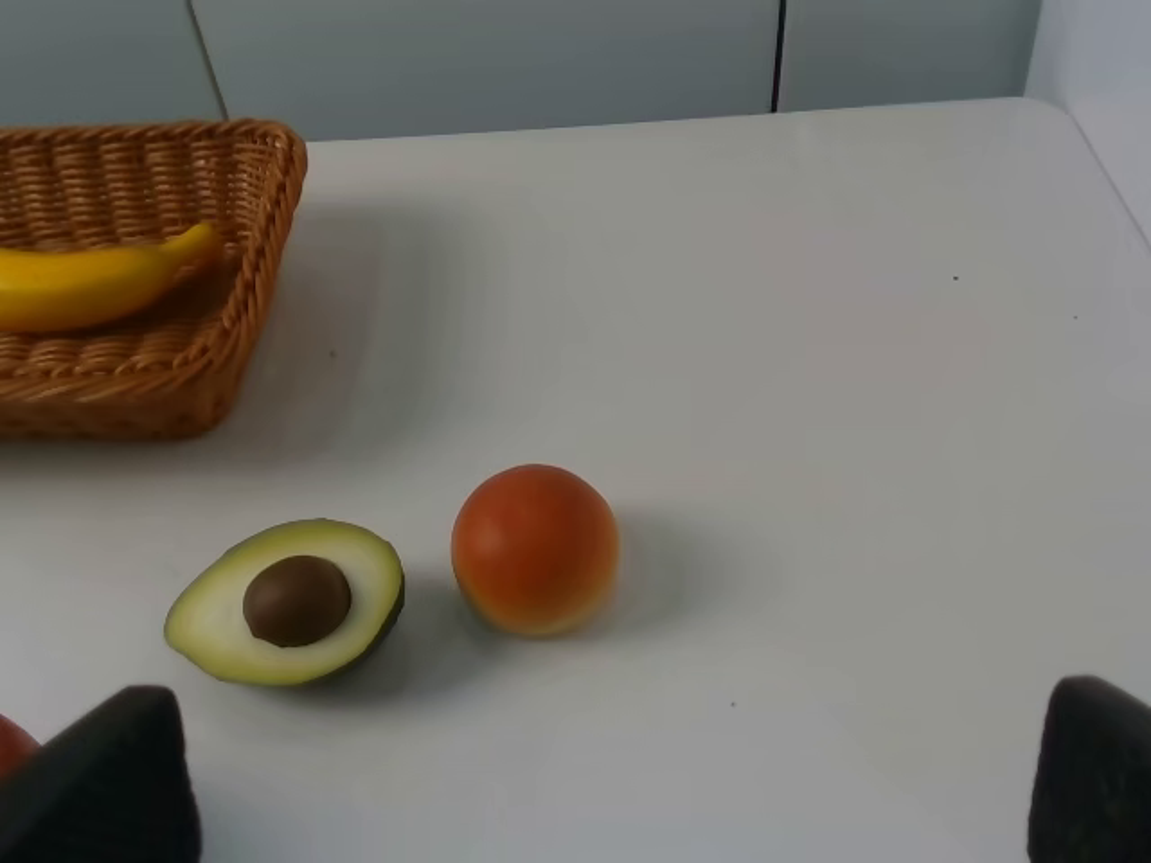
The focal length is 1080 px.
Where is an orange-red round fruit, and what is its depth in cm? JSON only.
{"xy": [533, 534], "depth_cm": 39.8}
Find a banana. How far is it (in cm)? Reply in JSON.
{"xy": [54, 292], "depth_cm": 49.9}
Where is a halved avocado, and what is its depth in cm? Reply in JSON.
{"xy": [294, 603], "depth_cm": 39.4}
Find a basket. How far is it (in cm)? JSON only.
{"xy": [153, 376], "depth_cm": 44.1}
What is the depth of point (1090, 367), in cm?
50.6
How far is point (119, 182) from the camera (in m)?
0.571
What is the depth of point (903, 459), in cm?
47.6
